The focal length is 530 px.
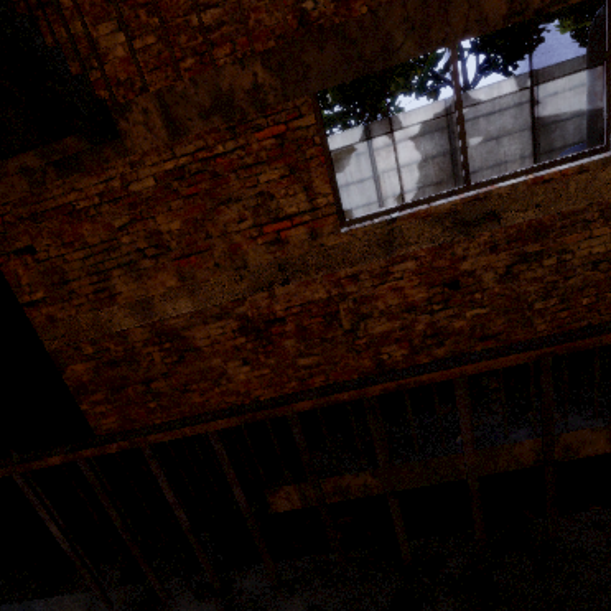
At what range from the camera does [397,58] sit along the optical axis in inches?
141

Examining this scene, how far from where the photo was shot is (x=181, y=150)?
5.30 m

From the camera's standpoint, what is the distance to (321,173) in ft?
17.8

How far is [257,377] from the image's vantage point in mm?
6299

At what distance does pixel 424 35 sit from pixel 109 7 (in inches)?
114

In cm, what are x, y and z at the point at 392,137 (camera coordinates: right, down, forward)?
(310, -605, 2109)

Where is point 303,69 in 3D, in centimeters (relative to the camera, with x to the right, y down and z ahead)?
(-4, -145, 360)

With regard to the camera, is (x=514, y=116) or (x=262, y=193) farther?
(x=514, y=116)

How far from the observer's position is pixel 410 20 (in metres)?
3.52

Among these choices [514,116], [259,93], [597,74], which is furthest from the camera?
[514,116]

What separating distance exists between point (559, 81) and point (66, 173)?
20.7 metres

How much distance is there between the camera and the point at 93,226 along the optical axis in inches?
219

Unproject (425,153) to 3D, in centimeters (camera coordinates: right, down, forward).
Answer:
(437, -549, 2134)

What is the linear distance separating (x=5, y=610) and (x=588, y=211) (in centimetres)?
585

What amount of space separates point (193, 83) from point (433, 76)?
2352 centimetres

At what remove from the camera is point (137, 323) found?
5.99 metres

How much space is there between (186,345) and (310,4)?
352cm

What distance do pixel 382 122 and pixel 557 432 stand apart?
17868mm

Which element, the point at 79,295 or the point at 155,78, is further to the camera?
the point at 79,295

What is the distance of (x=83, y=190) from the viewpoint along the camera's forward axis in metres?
5.42

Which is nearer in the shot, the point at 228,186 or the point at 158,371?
the point at 228,186

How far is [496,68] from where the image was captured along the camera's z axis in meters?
24.2

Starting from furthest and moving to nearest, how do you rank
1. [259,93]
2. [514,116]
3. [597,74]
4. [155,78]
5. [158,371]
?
[514,116], [597,74], [158,371], [155,78], [259,93]
